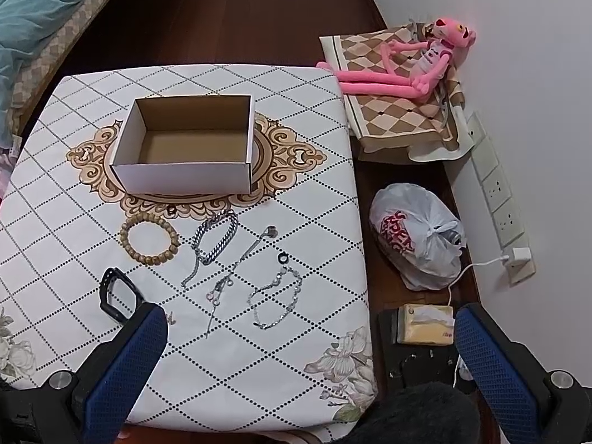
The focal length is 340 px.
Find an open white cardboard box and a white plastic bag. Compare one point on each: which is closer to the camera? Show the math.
Open white cardboard box: pixel (186, 174), depth ≈ 40.9 cm
White plastic bag: pixel (416, 241), depth ≈ 75.8 cm
Comparison: 40.9 < 75.8
Answer: open white cardboard box
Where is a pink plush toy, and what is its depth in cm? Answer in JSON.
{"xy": [435, 58], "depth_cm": 84.0}
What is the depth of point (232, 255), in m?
0.42
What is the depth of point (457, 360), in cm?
76.6
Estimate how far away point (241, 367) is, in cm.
35.1
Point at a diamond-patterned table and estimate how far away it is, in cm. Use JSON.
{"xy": [51, 186], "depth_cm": 42.5}
